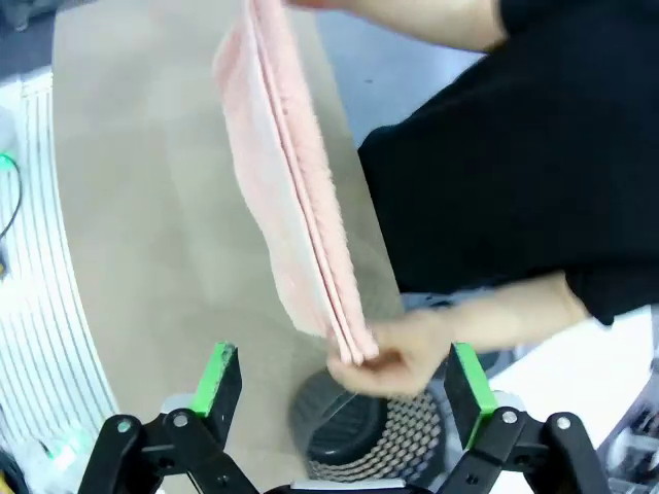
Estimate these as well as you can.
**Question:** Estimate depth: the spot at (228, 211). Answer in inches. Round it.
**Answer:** 26 in

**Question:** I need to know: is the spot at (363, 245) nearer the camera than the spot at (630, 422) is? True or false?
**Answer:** True

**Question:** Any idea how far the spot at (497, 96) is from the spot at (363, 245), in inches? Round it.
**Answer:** 15 in

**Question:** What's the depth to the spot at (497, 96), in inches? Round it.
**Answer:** 18 in

